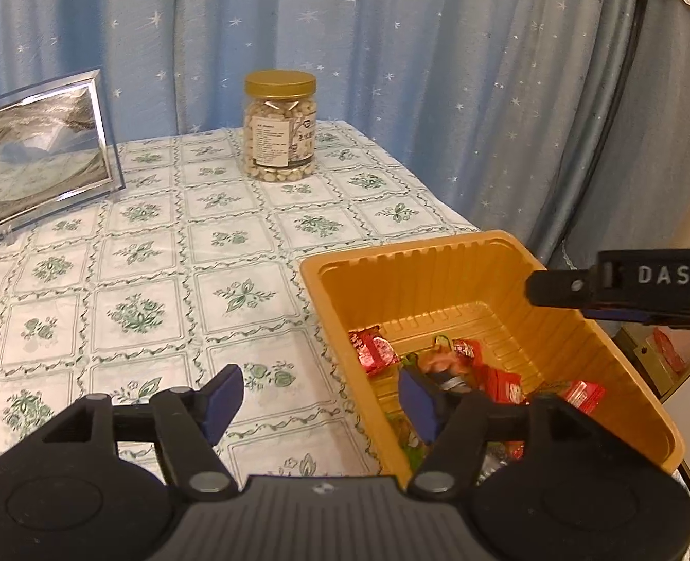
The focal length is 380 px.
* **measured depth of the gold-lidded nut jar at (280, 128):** 0.459m.
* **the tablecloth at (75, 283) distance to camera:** 0.315m.
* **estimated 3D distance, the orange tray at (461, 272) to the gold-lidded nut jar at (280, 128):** 0.289m.
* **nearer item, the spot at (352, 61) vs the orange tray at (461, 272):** The orange tray at (461, 272).
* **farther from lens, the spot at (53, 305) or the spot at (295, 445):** The spot at (53, 305).
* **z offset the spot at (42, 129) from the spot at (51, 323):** 0.063m.
